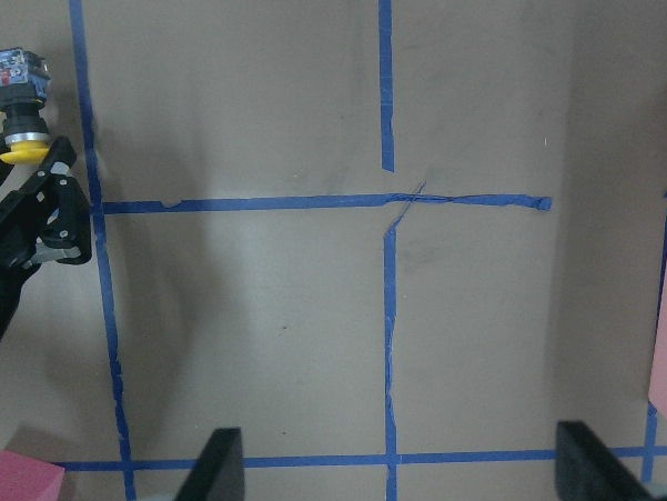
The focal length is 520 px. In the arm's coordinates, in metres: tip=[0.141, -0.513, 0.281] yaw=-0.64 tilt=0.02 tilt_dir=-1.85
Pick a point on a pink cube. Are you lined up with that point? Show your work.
Pink cube: pixel (30, 482)
Spot straight below the gripper: (372, 278)
Offset right in the image ~ -0.307 m
Offset up in the image ~ -0.177 m
Image right, in the arm's axes = (cos(yaw), sin(yaw)) = (cos(-0.64), sin(-0.64)) = (0.802, -0.597)
Image up, in the arm's axes = (-sin(yaw), cos(yaw)) = (0.597, 0.802)
Move = offset right * image right + offset up * image up = -0.307 * (0.802, -0.597) + (-0.177) * (0.597, 0.802) = (-0.352, 0.041) m
Target = tip + move = (0.141, -0.513) + (-0.352, 0.041) = (-0.211, -0.472) m
Distance to move = sqrt((-0.352)**2 + 0.041**2) = 0.354 m
Lined up (within 0.02 m)? 0.354 >= 0.02, so no
